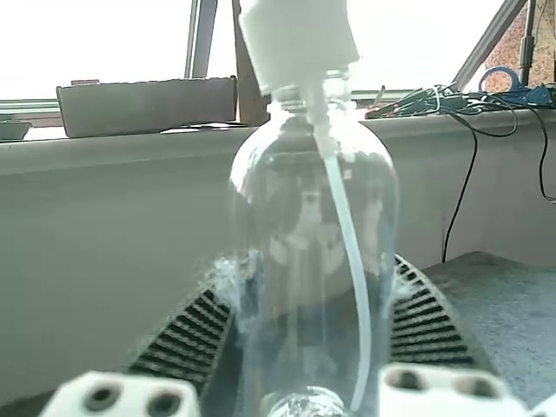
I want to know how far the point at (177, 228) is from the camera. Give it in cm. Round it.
48 cm
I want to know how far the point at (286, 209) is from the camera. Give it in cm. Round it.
10 cm
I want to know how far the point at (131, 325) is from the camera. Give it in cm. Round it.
46 cm
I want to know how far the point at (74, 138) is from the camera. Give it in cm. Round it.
39 cm
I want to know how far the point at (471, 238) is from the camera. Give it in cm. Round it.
74 cm
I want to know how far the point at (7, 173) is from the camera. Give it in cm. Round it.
37 cm
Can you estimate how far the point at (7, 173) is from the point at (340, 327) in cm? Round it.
38 cm
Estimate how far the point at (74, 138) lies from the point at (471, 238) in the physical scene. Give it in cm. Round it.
68 cm
